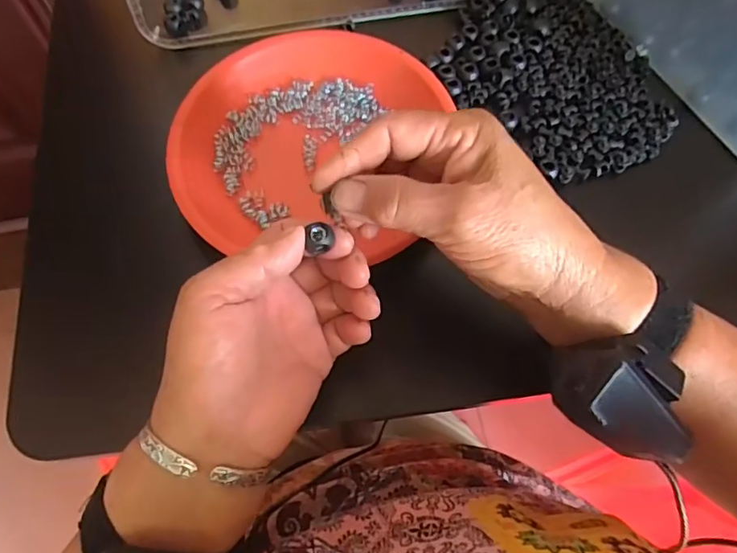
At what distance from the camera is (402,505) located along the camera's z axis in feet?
0.97

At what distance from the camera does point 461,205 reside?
225mm

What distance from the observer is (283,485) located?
385 millimetres

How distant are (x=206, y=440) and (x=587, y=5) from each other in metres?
0.43

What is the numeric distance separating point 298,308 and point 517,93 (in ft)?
0.80

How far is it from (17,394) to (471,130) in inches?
12.15

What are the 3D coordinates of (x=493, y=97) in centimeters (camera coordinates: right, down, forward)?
(9.0, -13.1, 40.1)

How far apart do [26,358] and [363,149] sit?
26.1 cm

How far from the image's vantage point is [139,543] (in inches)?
8.56

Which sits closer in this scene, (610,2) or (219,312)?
(219,312)

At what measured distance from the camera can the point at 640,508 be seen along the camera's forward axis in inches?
26.58

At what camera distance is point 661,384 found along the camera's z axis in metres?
0.24

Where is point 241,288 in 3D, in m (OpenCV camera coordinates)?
(-0.057, 0.005, 0.237)

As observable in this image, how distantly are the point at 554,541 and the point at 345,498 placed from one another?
0.16 m

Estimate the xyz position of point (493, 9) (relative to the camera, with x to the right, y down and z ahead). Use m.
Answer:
(0.097, -0.210, 0.430)

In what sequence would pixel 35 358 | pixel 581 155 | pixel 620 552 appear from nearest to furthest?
1. pixel 620 552
2. pixel 35 358
3. pixel 581 155

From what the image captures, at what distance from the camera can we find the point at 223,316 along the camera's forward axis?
227mm

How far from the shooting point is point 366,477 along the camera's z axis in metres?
0.36

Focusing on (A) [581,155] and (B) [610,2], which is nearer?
(A) [581,155]

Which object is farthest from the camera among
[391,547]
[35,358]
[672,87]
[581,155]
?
[672,87]

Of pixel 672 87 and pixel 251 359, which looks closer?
pixel 251 359

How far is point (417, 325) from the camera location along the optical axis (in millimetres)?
403

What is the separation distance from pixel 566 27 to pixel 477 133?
250 millimetres
